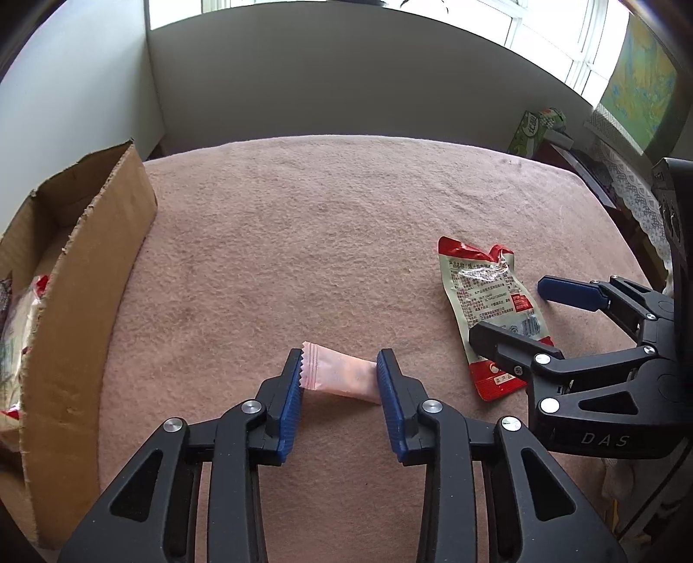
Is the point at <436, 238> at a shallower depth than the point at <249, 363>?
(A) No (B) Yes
(A)
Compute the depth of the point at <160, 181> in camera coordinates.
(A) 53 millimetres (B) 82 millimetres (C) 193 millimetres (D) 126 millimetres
(C)
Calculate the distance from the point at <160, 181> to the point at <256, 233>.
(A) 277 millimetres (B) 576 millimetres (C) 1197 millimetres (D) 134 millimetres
(D)
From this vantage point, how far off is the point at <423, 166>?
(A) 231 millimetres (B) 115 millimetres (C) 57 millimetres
(A)
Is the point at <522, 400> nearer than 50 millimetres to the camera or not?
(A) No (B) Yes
(A)
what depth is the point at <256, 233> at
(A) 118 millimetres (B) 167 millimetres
(B)
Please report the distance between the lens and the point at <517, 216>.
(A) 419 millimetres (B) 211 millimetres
(B)
